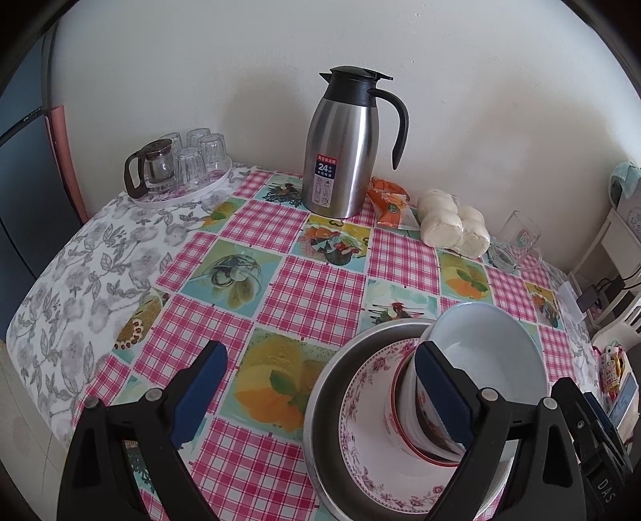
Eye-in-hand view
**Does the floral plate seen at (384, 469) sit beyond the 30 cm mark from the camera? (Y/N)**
N.

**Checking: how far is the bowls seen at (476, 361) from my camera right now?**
15.2 cm.

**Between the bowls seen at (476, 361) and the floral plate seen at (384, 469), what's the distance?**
12.4 cm.

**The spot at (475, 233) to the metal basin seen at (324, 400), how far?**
38.5 cm.

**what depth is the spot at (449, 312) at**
14.5 cm.

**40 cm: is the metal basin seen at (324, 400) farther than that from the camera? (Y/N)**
N.

